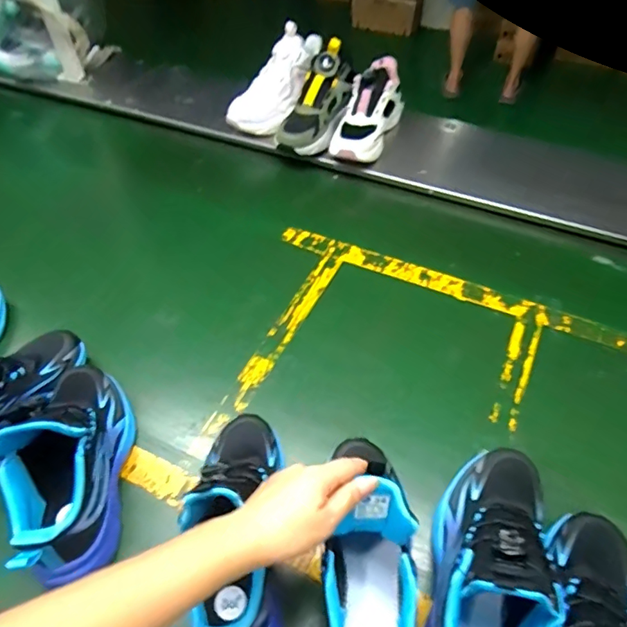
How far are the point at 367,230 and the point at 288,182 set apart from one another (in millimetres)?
178

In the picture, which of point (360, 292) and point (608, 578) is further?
point (360, 292)

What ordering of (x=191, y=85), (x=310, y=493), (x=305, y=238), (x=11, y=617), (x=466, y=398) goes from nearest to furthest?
(x=11, y=617) < (x=310, y=493) < (x=466, y=398) < (x=305, y=238) < (x=191, y=85)

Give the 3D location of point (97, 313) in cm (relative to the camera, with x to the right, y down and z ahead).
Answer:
(-32.5, 0.0, 73.6)

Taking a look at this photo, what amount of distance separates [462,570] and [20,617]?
30.7 cm

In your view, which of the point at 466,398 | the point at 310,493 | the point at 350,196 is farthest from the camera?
the point at 350,196

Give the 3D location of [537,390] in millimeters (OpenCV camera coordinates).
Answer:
(283, 97, 617)

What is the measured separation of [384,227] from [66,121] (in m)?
0.780

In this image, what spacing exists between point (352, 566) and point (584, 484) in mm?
277

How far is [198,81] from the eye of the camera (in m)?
1.159

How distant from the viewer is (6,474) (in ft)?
1.480

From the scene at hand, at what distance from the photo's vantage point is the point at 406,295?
2.399ft

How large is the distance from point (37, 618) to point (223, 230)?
0.722 metres

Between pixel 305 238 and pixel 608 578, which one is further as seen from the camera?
pixel 305 238

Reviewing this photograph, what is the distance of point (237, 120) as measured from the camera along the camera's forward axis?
96.8cm

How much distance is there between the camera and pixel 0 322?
674 millimetres

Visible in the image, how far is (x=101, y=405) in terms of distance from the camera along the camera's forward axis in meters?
0.555

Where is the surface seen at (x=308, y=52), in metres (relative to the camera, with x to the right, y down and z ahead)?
(-0.011, -0.542, 1.016)

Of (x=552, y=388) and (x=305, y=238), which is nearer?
(x=552, y=388)

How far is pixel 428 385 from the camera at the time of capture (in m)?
0.629

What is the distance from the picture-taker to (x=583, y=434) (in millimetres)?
580

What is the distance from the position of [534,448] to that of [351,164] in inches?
23.12

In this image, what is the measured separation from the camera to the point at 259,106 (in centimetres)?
97.9
